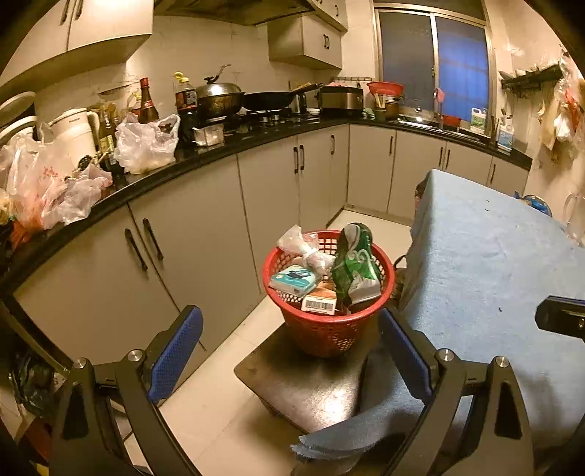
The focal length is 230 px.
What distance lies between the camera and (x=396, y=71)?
1.45 metres

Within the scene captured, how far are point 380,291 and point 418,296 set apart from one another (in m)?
0.08

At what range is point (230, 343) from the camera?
0.94 meters

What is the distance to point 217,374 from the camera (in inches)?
31.93

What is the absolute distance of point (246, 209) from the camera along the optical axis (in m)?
0.82

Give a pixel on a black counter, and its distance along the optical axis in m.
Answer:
(219, 154), 0.623 m

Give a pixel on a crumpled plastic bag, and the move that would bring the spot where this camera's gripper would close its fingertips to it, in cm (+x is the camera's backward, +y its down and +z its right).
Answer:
[302, 247], offset (-23.3, -2.8, 1.9)

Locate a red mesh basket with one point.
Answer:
(329, 331)

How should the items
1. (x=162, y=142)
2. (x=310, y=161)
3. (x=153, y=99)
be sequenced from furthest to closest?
1. (x=310, y=161)
2. (x=153, y=99)
3. (x=162, y=142)

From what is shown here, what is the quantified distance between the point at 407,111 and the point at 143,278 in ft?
7.35

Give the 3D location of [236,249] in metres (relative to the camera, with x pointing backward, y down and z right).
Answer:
(-0.837, 0.022, -0.207)

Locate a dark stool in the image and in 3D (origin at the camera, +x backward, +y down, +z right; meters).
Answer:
(307,385), at (-0.357, 0.261, 0.031)

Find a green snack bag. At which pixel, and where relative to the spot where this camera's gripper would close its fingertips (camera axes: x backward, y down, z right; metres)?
(357, 267), offset (-0.178, -0.001, 0.094)

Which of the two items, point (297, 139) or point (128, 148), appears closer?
point (128, 148)

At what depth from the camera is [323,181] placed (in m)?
1.34

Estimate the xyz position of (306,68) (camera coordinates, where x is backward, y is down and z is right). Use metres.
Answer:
(-1.642, -1.644, 0.146)

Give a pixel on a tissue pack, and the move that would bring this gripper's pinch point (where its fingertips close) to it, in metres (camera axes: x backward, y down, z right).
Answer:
(293, 280), offset (-0.178, 0.016, 0.004)

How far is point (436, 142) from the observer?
46.45 inches

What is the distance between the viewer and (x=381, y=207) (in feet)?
5.56

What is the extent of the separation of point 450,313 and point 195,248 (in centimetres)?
67.1

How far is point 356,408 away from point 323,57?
204.8 cm

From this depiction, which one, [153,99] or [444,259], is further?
[153,99]

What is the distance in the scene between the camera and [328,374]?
372 millimetres
